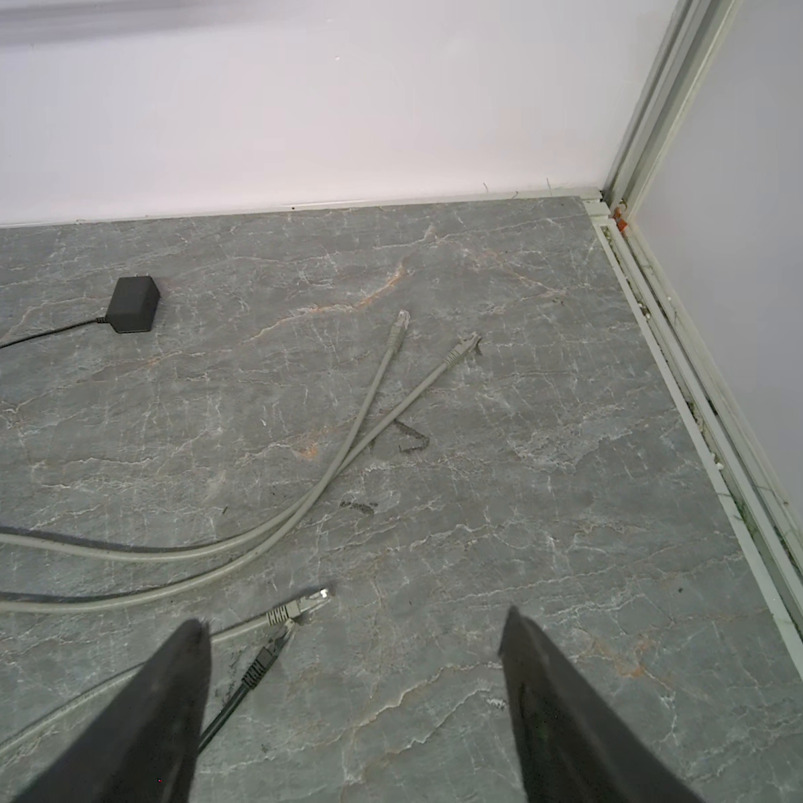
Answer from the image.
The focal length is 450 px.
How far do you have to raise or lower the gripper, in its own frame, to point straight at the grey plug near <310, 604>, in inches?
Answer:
7in down.
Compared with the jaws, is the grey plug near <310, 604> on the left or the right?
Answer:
Left.
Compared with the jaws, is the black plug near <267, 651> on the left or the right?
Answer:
Left.
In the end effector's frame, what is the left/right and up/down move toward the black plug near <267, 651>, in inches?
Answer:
2in to the left; 7in down.
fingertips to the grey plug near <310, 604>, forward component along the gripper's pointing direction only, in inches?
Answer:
About 6in.
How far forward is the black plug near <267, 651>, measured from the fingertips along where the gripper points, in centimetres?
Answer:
About 12cm.
